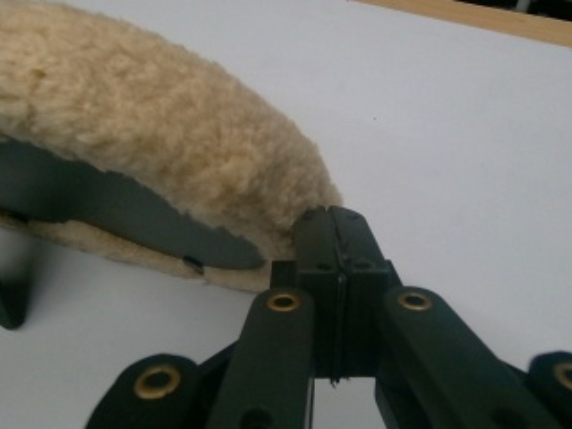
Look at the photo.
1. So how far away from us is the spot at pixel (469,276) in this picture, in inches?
The spot at pixel (469,276) sits about 7.1 inches away.
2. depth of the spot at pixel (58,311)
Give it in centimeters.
Close to 18.0 centimeters.
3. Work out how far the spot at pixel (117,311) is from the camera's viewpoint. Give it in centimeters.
Looks like 17.9 centimeters.
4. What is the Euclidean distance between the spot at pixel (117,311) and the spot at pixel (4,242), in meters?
It's about 0.084 meters.
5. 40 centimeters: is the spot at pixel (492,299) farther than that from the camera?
Nope
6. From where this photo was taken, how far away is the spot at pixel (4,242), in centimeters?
Approximately 20.8 centimeters.
